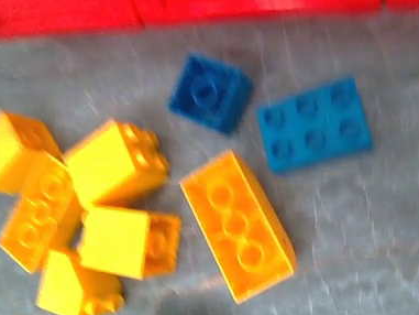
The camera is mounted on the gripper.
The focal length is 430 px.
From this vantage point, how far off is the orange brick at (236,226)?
0.202 m
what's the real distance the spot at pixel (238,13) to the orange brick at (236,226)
0.101 m
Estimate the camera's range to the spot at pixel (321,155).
0.189 m
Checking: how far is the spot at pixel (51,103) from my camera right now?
0.297 m
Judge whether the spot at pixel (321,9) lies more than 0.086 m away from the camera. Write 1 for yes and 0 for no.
1
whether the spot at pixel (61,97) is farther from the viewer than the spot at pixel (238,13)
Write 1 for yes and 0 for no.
1
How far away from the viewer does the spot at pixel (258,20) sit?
0.237 m
